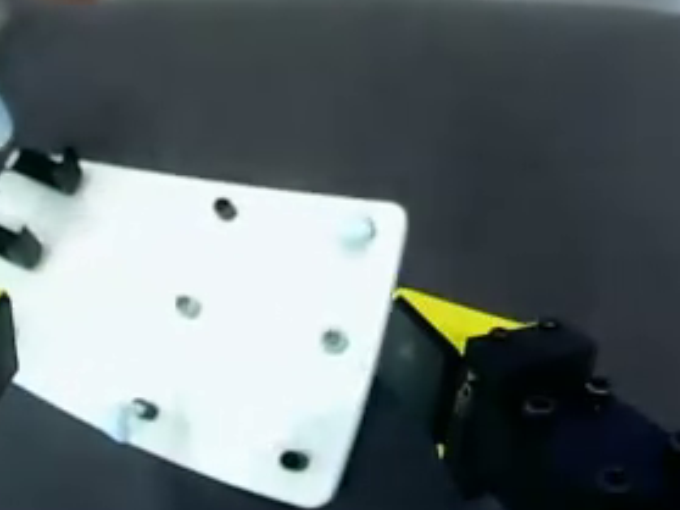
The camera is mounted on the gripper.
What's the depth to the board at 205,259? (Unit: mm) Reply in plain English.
The board at 205,259 has a depth from the camera of 280 millimeters.

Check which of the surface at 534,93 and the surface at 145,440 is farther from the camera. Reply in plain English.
Between the surface at 534,93 and the surface at 145,440, the greater distance from the camera belongs to the surface at 534,93.

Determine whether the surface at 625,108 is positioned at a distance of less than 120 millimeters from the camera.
Nope

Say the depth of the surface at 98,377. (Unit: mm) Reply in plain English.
The camera is separated from the surface at 98,377 by 260 millimeters.

